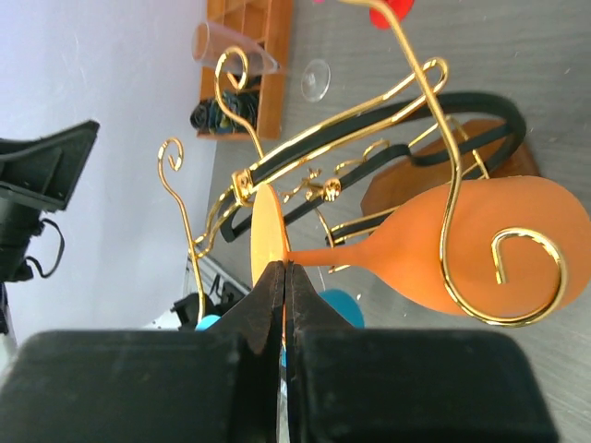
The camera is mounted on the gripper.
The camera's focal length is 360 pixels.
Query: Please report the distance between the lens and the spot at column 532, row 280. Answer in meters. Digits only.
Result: 0.18
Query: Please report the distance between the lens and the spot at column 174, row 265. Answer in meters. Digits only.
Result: 0.98
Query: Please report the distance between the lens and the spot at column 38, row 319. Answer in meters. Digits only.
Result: 0.81
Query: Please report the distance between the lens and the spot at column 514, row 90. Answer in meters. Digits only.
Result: 0.38
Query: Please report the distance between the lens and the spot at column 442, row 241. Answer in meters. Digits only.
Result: 0.17
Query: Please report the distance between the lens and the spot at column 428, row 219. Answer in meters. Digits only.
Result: 0.17
